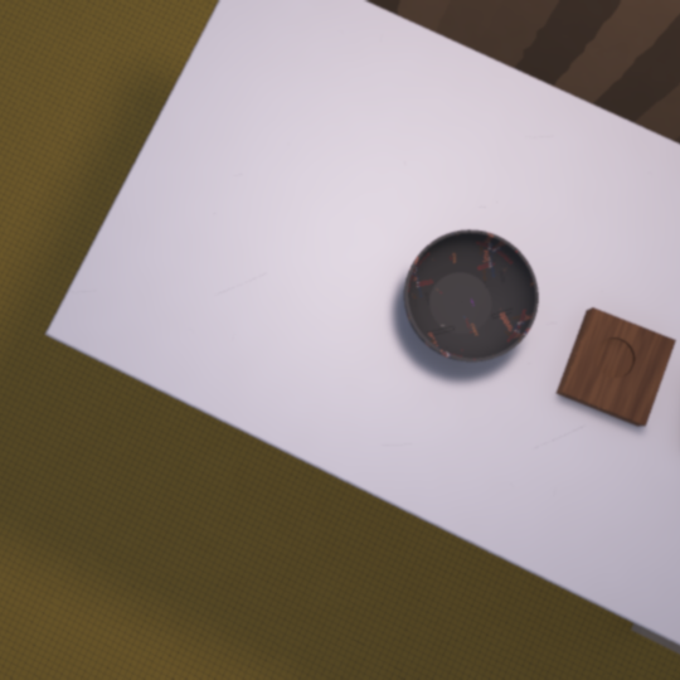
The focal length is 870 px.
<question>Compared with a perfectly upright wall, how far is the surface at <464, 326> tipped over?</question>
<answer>approx. 89°</answer>
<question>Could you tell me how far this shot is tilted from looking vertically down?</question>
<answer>approx. 9°</answer>
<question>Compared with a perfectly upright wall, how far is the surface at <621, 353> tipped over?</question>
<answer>approx. 90°</answer>
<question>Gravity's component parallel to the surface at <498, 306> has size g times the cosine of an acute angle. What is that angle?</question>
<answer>approx. 56°</answer>
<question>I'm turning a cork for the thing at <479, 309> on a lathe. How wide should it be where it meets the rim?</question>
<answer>approx. 5.3 in</answer>
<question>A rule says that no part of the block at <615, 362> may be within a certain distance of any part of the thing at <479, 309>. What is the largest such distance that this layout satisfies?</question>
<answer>approx. 2.6 in</answer>
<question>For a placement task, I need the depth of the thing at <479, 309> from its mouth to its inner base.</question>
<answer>approx. 2.1 in</answer>
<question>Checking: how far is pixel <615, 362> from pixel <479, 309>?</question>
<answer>approx. 6.2 in</answer>
